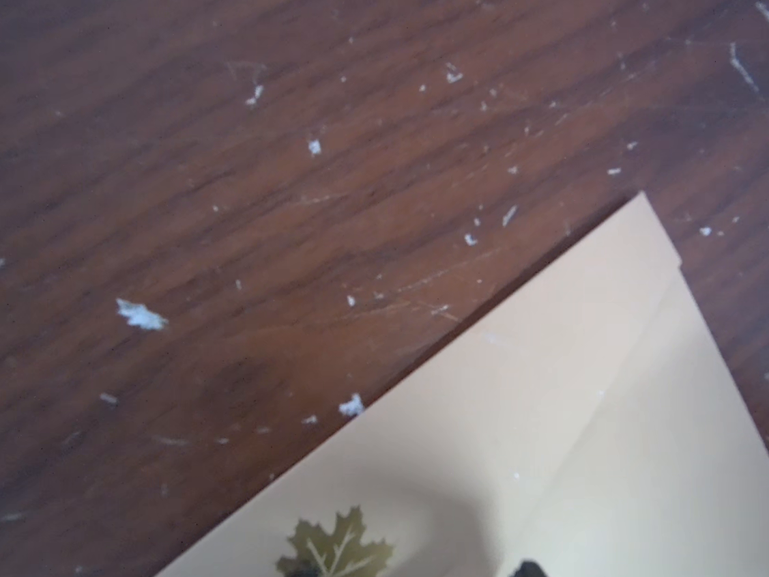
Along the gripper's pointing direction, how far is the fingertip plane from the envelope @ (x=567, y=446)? approx. 1.8 centimetres
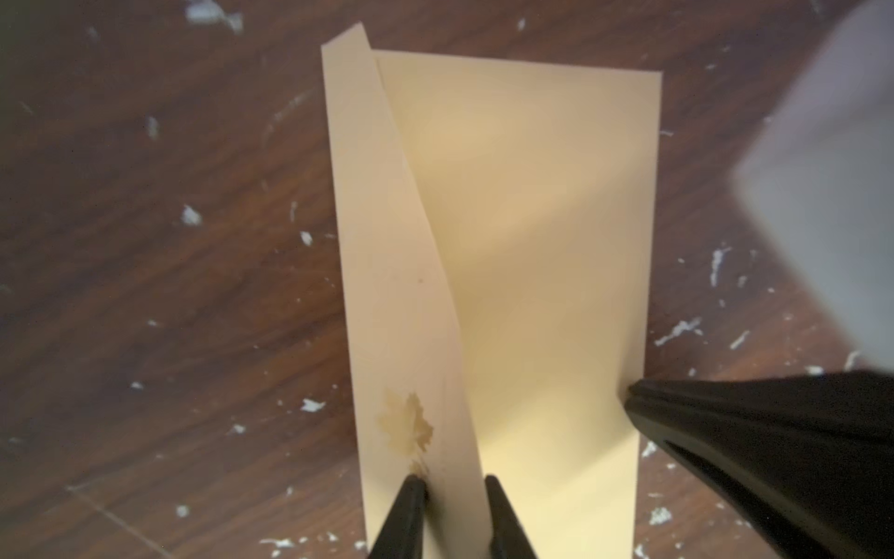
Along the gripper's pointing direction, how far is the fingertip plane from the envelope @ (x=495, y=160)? approx. 4.4 centimetres
